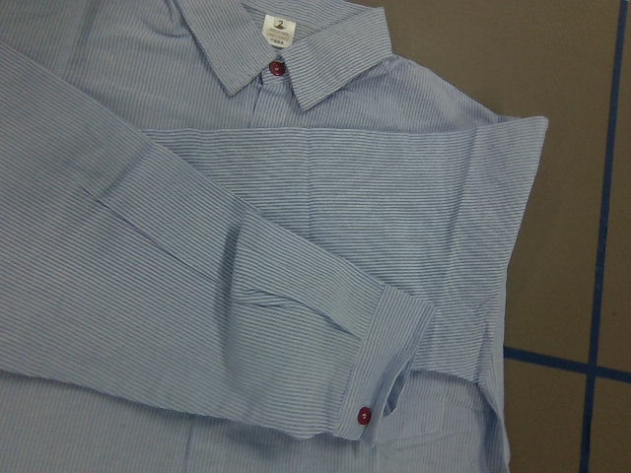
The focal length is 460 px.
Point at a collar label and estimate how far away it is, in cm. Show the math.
Location: (279, 30)
Opposite edges: (263, 28), (293, 36)
Size in the image = sqrt((293 - 263)^2 + (36 - 28)^2) = 31 px
Actual size ≈ 2.5 cm
Distance = focal length * actual size / size in the image = 460 * 2.5 / 31 = 37.1 cm
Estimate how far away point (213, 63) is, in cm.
35.7
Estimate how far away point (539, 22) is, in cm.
45.5
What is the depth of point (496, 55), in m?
0.437
